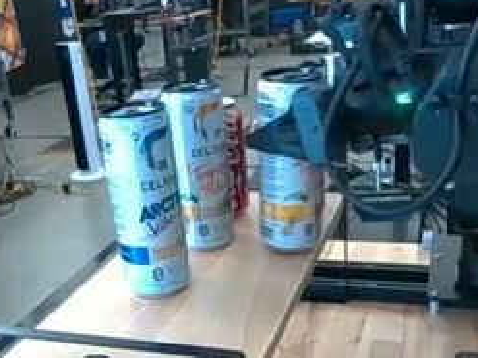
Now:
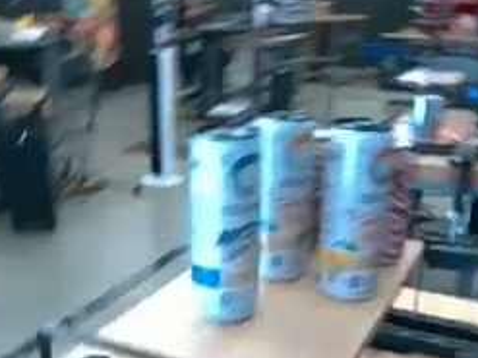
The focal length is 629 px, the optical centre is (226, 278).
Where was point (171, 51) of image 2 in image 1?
[78, 43]
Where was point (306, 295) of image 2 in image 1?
[237, 259]
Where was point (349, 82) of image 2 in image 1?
[262, 51]
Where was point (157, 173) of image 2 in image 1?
[84, 168]
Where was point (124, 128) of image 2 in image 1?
[44, 128]
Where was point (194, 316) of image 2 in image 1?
[129, 295]
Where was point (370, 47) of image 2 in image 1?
[277, 13]
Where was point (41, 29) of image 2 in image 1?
out of view
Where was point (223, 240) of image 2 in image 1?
[145, 217]
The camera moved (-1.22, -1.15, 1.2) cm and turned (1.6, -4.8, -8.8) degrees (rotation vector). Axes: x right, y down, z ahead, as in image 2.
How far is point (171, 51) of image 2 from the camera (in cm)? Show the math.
Same point in image 1: (78, 43)
Lens distortion: small
Without the rotation = (78, 43) rotated by (-1.6, 4.8, 8.8) degrees = (169, 50)
Shift in x = 169 − 171 = -2 px, too small to triangulate
Estimated depth ≈ 452.3 cm
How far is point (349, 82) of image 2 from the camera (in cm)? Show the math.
Same point in image 1: (262, 51)
Lens distortion: small
Without the rotation = (262, 51) rotated by (-1.6, 4.8, 8.8) degrees = (348, 81)
Shift in x = 348 − 349 = -1 px, too small to triangulate
Estimated depth ≈ 461.5 cm
